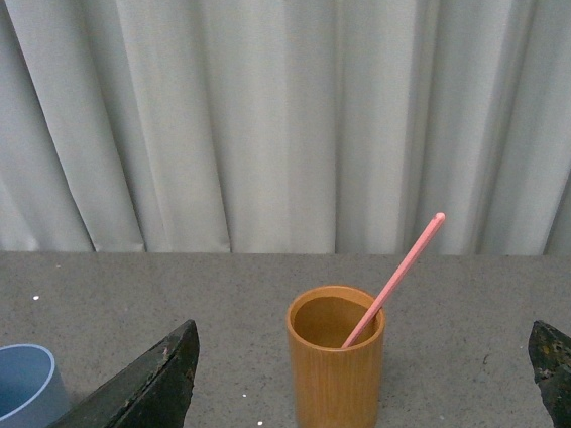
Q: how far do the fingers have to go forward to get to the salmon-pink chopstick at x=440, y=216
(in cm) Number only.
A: 19.6
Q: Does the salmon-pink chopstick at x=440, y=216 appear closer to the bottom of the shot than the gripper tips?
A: no
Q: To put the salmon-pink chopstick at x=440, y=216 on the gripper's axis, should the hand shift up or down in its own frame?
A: down
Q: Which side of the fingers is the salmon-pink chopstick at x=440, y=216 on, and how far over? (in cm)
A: 7.9 to the right
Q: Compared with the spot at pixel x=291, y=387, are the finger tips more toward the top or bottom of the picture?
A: top
